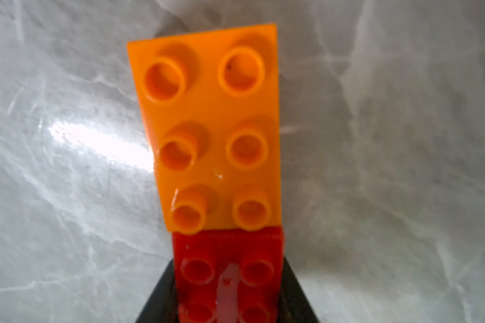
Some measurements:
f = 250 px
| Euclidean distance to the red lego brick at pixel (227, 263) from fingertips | 29 millimeters |
